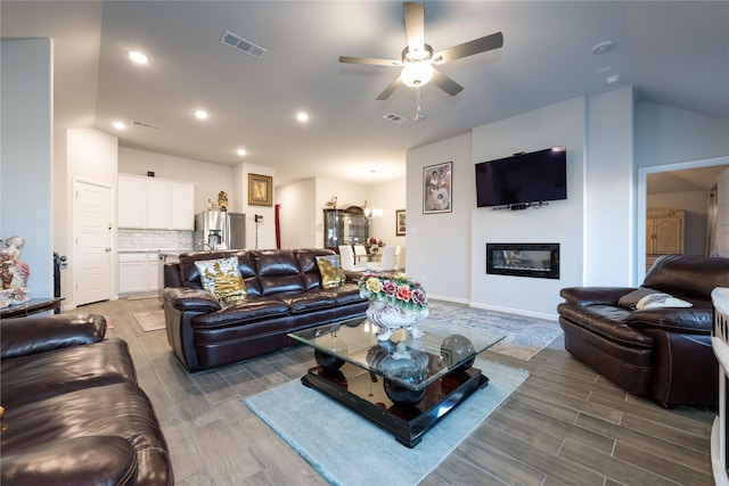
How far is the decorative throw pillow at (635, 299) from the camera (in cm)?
253.9
